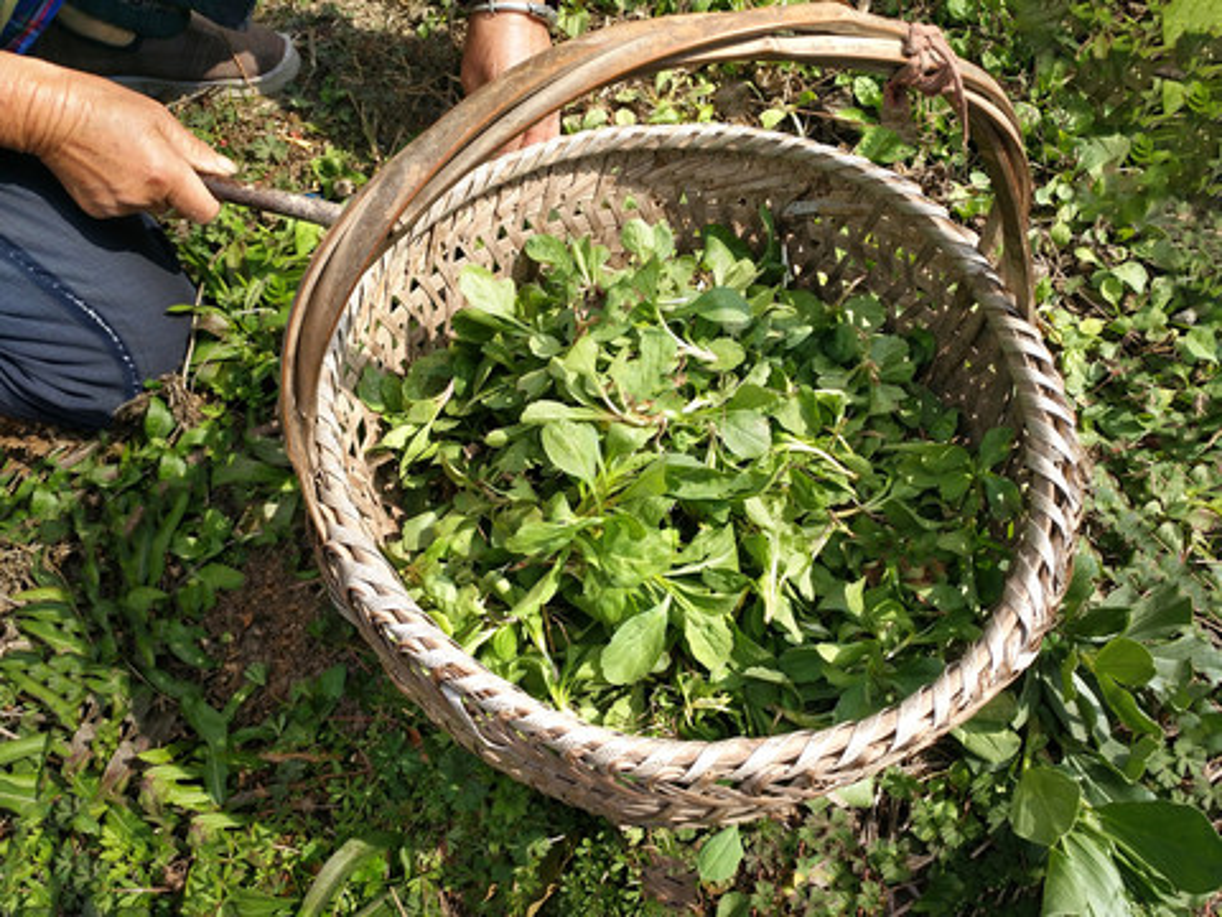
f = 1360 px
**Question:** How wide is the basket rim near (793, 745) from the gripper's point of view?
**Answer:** 357 millimetres

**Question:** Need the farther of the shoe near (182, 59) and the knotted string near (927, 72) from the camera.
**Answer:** the shoe

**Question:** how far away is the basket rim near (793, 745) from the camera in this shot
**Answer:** 632 millimetres

